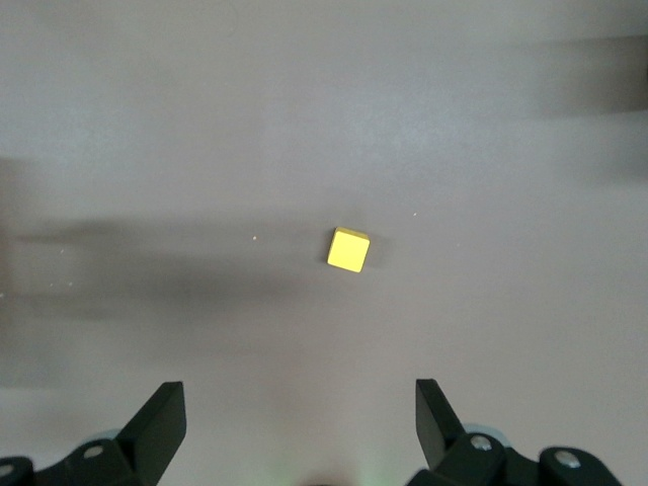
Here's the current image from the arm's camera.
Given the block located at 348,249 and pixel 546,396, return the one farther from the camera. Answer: pixel 546,396
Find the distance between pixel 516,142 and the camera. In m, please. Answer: 0.560
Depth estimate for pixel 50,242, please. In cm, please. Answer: 62.1
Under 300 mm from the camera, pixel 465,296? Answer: No
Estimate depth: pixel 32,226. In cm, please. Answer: 61.7
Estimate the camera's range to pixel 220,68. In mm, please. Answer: 556
